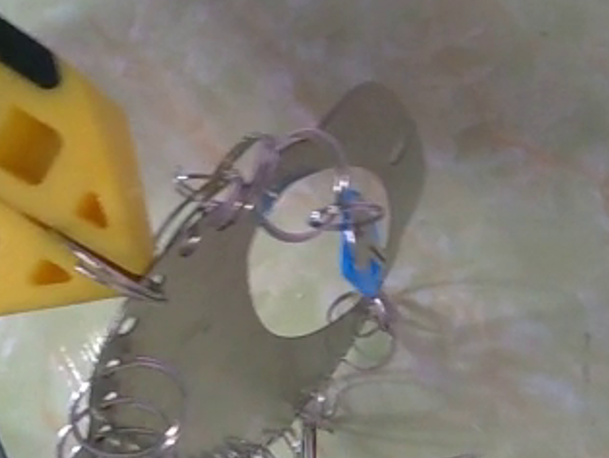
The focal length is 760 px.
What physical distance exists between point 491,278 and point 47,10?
0.27 meters

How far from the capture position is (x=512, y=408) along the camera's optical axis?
11.07 inches

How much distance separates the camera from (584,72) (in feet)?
1.01

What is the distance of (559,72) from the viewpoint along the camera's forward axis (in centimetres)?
31.2

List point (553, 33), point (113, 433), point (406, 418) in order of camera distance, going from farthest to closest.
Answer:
point (553, 33) > point (406, 418) > point (113, 433)

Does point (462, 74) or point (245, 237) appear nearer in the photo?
point (245, 237)

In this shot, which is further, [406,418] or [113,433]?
[406,418]

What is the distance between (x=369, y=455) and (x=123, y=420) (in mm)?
163

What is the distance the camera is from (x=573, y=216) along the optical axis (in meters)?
0.29

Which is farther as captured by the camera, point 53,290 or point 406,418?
point 406,418

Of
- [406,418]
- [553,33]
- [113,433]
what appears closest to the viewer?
[113,433]

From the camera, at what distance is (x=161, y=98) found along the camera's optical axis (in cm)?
35.9

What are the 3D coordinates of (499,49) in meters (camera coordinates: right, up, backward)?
(0.083, 0.077, -0.322)

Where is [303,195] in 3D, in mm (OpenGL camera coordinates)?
(-1, 15, -325)

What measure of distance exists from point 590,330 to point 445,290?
0.06m

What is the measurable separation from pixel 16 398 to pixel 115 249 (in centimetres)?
23.9

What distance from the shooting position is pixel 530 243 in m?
0.30

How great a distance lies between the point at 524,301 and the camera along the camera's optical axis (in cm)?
29.1

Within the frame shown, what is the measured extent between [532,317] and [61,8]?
0.28 metres

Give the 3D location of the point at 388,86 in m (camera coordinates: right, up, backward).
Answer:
(0.037, 0.062, -0.330)

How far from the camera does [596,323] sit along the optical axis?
0.925ft

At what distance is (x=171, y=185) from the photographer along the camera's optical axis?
1.126ft

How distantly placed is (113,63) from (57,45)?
0.120 ft
